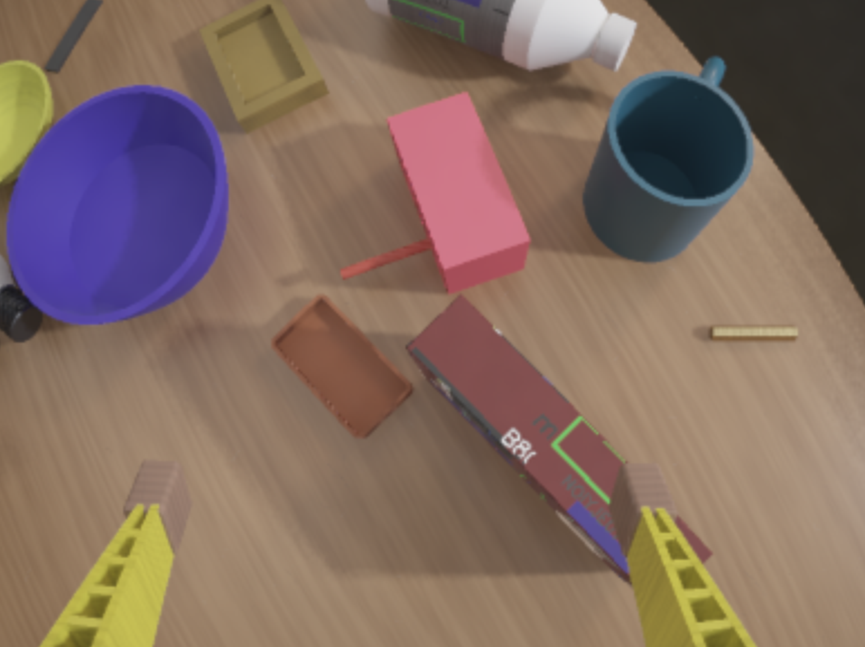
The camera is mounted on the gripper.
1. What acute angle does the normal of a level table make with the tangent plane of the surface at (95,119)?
17 degrees
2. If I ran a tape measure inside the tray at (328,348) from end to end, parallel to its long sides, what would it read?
0.065 m
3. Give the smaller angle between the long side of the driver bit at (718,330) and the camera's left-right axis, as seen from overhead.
0 degrees
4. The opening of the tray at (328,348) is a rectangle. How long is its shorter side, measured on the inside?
0.034 m
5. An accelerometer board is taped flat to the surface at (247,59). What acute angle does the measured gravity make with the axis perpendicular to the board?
0 degrees
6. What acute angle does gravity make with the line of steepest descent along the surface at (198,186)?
90 degrees
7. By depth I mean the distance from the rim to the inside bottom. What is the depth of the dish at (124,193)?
0.041 m
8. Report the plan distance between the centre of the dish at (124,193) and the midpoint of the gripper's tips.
0.221 m
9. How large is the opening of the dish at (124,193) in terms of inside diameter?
0.127 m
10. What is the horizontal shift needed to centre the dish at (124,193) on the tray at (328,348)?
0.147 m
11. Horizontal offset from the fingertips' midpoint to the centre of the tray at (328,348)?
0.075 m
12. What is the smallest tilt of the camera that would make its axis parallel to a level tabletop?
78 degrees
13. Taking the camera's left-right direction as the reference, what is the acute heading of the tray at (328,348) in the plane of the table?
46 degrees
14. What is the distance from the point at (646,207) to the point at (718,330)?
0.089 m
